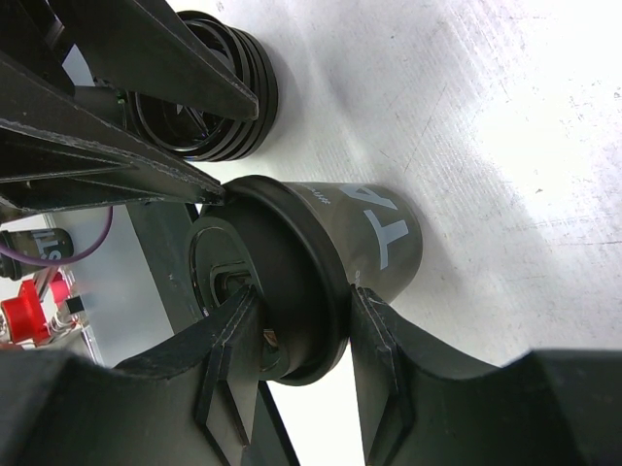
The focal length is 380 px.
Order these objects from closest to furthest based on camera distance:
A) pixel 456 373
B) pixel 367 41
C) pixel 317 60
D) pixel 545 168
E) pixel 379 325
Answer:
pixel 456 373
pixel 379 325
pixel 545 168
pixel 367 41
pixel 317 60

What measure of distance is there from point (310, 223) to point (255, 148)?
0.478ft

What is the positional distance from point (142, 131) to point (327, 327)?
20.0 centimetres

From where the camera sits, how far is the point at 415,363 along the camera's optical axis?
2.79 inches

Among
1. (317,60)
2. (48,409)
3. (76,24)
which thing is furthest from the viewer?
(317,60)

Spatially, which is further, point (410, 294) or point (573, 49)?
point (410, 294)

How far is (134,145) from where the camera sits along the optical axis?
0.122 metres

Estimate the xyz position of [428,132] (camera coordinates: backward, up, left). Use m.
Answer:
(-0.194, 0.051, -0.061)

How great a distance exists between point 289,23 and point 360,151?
0.315 ft

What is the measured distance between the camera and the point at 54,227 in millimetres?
703

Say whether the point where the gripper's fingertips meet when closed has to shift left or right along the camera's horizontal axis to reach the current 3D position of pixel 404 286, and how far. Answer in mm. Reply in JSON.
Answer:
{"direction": "right", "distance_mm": 53}

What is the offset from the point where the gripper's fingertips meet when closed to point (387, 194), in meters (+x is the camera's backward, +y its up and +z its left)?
(-0.050, 0.038, -0.044)

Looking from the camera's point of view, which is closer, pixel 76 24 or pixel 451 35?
pixel 76 24

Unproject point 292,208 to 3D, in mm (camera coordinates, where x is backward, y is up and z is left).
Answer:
(-133, 8, 6)

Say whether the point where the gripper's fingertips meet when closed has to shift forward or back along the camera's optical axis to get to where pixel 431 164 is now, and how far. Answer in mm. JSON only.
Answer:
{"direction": "forward", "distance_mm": 47}

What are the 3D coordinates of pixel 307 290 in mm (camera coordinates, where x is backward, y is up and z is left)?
(-131, -20, 0)

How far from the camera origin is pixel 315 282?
0.434 ft

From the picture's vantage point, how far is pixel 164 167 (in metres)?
0.129

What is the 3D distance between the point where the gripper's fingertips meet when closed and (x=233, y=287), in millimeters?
30

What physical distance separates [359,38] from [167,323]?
1.309 feet

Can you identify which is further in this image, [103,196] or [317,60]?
[317,60]

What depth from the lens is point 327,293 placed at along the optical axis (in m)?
0.130

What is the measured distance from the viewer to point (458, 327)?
206 millimetres

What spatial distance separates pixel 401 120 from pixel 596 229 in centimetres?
10.2

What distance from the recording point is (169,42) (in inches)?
5.41

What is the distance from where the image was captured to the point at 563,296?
0.168m

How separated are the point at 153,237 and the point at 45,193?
311mm
